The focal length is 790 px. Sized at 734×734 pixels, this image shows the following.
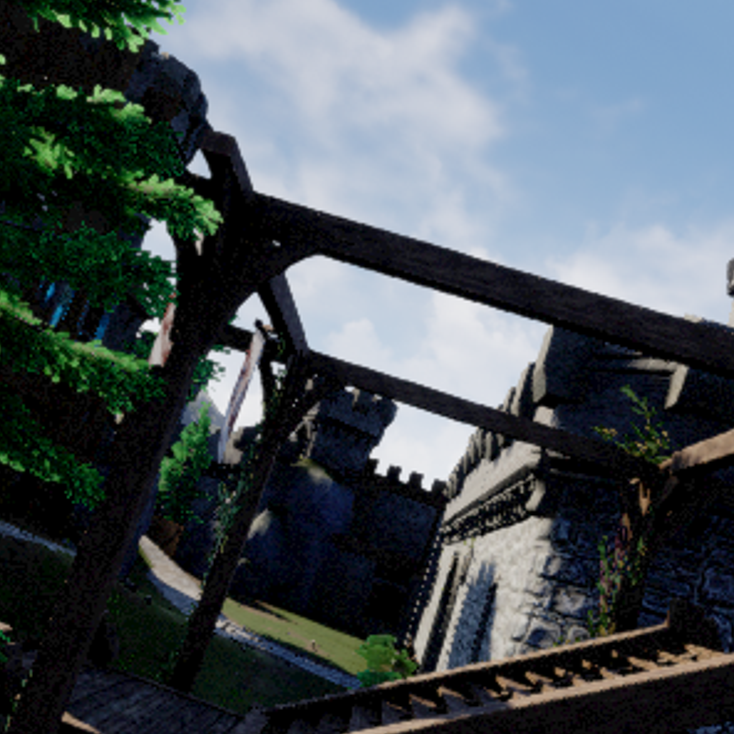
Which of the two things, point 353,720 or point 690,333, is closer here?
point 690,333

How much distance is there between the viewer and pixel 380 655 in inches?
1507

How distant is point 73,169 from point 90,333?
37031 millimetres

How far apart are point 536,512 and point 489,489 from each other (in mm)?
8964

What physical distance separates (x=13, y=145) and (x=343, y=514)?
55607 mm

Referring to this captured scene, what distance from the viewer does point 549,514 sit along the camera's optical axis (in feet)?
58.5

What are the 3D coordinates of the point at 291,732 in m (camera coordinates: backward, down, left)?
(-9.53, 4.46, 0.93)

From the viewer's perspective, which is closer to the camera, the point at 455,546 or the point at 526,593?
the point at 526,593

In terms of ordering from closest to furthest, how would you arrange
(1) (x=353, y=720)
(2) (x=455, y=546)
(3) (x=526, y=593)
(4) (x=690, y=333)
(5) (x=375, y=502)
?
(4) (x=690, y=333)
(1) (x=353, y=720)
(3) (x=526, y=593)
(2) (x=455, y=546)
(5) (x=375, y=502)

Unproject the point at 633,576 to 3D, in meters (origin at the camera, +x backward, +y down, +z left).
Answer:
(-12.11, 3.21, -4.04)

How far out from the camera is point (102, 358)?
513cm

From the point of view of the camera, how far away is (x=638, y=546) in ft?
40.0

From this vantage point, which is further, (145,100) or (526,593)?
(145,100)

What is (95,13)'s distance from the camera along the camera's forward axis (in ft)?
18.6

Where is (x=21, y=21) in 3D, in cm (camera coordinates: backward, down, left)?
(-3224, -1399, 1409)

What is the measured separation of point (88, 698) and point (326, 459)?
53.7m

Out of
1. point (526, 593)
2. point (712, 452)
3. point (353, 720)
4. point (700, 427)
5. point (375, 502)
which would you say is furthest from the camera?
point (375, 502)

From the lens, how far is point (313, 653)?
37465 mm

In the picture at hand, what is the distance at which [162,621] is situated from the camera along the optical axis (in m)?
23.0

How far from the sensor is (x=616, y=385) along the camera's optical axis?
57.5 ft

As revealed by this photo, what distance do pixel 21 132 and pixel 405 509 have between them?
61.8m

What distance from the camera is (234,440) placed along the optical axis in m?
62.1

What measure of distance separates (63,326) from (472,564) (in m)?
16.9
